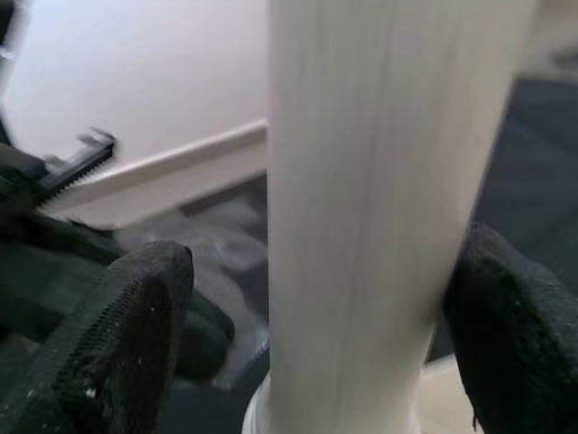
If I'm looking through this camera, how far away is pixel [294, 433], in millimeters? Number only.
103
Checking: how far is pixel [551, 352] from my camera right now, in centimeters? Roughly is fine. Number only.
6
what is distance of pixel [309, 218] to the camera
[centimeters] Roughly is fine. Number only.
7
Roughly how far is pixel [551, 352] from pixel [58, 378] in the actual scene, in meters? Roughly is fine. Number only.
0.06
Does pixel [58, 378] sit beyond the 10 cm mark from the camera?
No.
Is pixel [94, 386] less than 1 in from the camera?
No.
